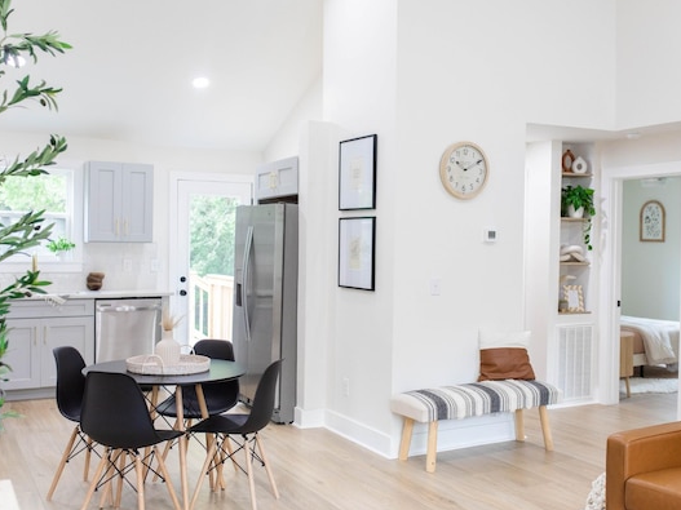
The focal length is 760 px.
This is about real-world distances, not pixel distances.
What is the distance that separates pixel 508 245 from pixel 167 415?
104 inches

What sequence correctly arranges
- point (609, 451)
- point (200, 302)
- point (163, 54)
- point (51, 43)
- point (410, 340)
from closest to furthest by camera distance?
point (51, 43) → point (609, 451) → point (410, 340) → point (163, 54) → point (200, 302)

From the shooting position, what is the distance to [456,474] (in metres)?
4.65

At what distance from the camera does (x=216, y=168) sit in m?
8.20

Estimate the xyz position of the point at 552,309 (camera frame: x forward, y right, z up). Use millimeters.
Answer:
(6599, 1864, -477)

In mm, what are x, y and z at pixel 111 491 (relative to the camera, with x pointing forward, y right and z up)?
(4081, -1224, -1266)

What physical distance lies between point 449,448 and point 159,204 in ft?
13.6

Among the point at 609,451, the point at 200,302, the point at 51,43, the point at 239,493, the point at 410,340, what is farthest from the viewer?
the point at 200,302

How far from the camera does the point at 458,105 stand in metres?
5.23

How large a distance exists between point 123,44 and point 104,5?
1.56 feet

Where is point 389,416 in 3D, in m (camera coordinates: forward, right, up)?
(5.02, 0.33, -1.07)

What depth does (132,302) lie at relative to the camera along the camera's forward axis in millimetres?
7037

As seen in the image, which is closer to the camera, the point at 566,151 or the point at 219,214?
the point at 566,151

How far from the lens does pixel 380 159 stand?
5183 millimetres

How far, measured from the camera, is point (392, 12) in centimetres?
505

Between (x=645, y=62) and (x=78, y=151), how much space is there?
522 cm

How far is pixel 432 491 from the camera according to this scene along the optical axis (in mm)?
4335

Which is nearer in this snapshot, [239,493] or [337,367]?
[239,493]

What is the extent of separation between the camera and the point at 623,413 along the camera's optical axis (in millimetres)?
6383

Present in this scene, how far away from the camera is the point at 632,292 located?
9.95 metres

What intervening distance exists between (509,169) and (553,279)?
158 cm

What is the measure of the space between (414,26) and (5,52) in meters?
3.75

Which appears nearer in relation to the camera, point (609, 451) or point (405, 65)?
point (609, 451)
